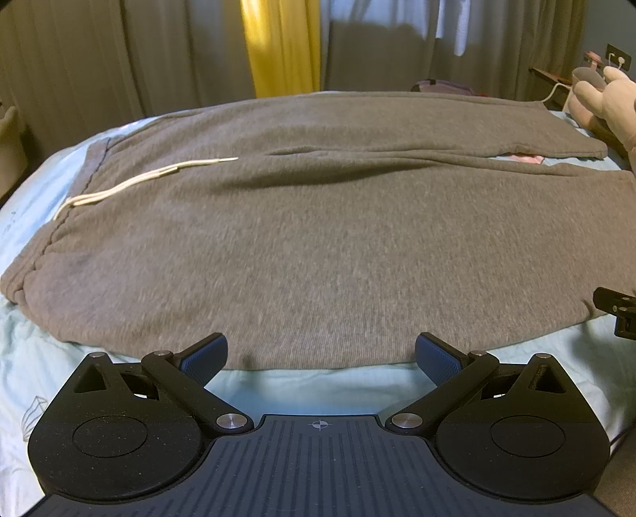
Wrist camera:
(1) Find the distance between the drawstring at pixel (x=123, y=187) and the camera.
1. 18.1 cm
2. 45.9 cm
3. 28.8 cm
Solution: 3.
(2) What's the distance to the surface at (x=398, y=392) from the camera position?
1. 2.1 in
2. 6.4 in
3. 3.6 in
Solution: 2.
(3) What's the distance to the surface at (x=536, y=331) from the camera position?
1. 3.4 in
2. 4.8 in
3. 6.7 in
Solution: 3.
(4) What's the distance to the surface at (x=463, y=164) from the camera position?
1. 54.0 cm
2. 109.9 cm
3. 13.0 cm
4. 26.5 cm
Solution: 4.
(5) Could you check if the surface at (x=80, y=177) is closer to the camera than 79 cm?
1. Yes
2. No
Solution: 1.
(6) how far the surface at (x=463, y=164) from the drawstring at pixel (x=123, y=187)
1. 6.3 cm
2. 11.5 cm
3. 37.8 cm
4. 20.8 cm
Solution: 3.
